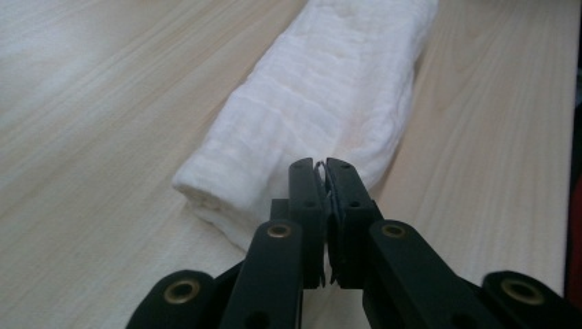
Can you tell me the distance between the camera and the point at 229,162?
0.318 ft

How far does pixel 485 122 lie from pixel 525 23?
125 mm

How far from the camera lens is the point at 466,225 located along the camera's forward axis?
0.126 m

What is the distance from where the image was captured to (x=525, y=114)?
0.553 ft

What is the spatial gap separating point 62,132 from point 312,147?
4.08 inches

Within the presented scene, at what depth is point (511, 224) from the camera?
130 millimetres

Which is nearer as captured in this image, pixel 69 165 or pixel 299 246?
pixel 299 246

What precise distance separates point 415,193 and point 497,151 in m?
0.058

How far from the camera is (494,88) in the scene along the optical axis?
0.177m

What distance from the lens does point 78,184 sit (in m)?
0.112

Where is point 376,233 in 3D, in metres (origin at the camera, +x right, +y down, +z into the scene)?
(0.020, 0.016, 0.068)

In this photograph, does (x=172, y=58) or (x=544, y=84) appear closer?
(x=172, y=58)

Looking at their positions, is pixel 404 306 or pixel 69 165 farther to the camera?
pixel 69 165

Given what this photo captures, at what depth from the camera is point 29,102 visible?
127 mm

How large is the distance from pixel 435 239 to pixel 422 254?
0.069 m

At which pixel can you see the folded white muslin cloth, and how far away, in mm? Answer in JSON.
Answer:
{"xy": [323, 103], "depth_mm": 134}

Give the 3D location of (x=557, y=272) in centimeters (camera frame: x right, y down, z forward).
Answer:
(11.1, 4.5, 12.2)

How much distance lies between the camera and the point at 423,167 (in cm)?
13.9
